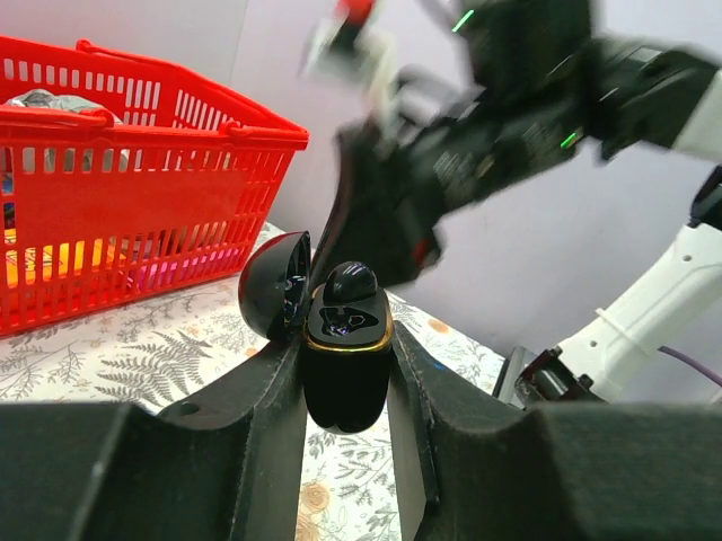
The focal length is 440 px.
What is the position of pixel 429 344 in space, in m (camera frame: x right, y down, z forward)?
(0.124, 0.112, 0.709)

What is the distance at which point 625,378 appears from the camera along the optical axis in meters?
0.451

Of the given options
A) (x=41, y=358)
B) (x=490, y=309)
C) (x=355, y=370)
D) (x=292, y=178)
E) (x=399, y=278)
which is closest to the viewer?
(x=355, y=370)

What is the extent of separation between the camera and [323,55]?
0.785 feet

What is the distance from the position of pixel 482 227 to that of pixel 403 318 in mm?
209

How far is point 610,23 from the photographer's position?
1.985 ft

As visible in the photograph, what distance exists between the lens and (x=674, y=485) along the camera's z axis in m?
0.031

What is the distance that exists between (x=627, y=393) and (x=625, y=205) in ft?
1.039

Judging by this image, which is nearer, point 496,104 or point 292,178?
point 496,104

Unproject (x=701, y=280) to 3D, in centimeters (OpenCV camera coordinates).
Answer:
(33.2, 0.5, 41.6)

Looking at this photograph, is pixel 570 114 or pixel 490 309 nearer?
pixel 570 114

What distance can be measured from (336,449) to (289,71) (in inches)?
27.46

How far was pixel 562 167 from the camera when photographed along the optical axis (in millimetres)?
683

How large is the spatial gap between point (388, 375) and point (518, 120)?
8.68 inches

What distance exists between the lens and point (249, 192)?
58.8 centimetres

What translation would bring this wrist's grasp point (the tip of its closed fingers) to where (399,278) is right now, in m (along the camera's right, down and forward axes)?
(0.033, -0.015, 0.140)

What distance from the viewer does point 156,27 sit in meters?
0.720

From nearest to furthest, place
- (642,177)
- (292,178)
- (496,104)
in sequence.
1. (496,104)
2. (642,177)
3. (292,178)

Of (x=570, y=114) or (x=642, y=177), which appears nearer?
(x=570, y=114)

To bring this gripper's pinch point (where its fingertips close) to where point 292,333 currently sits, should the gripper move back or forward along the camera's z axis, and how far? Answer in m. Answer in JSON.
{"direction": "back", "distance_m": 0.034}

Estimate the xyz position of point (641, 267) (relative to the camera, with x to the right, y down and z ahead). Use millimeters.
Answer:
(446, -11, 675)

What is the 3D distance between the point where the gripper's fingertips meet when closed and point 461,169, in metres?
0.155

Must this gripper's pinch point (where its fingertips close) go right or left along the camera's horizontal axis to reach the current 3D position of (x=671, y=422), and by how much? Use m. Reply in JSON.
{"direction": "right", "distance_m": 0.026}

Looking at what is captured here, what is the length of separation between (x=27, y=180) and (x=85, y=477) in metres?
0.425

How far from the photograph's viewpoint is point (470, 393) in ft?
0.264

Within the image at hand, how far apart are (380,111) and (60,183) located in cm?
30.4

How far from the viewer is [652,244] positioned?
660 millimetres
